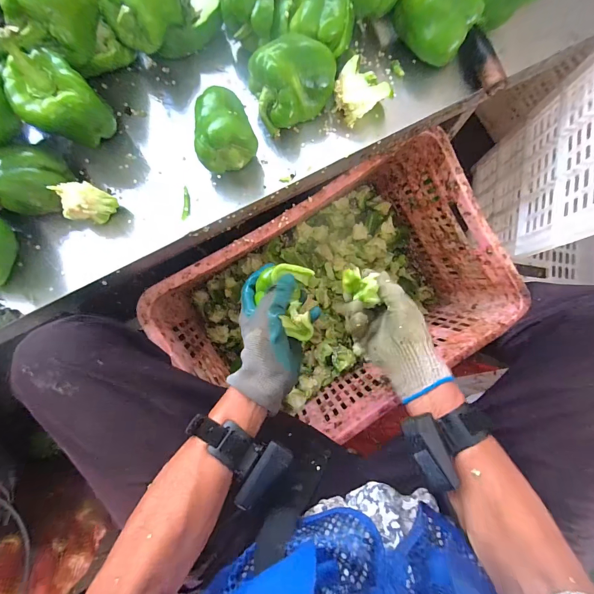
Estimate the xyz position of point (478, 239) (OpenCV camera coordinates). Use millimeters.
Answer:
(290, -92, 528)

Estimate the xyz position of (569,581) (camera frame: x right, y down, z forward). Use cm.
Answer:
(21.1, 22.0, 25.5)

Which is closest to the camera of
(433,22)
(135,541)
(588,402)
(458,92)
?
(135,541)

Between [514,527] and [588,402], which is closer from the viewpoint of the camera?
[514,527]

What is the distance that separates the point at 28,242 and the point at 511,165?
816 mm

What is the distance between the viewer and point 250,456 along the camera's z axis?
1.126 ft

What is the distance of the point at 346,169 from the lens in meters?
0.462

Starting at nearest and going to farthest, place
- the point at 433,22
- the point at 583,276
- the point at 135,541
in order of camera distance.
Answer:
1. the point at 135,541
2. the point at 433,22
3. the point at 583,276

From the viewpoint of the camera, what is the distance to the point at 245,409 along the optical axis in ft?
1.130

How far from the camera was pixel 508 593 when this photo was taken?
0.286 m

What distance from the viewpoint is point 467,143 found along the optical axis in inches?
32.55

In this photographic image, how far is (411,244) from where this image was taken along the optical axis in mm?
725

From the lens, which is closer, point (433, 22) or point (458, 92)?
point (433, 22)

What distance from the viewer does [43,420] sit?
1.022 ft

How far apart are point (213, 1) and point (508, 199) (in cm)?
59.8

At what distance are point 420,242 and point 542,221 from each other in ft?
0.698

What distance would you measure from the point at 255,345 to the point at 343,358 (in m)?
0.319

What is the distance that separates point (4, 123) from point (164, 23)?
0.205 meters

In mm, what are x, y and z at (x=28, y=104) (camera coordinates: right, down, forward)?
(-272, -195, 334)

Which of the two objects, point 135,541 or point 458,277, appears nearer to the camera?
point 135,541

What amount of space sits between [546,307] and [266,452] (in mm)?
447

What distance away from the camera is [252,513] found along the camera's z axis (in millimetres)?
366

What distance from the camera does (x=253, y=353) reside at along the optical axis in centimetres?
36.4
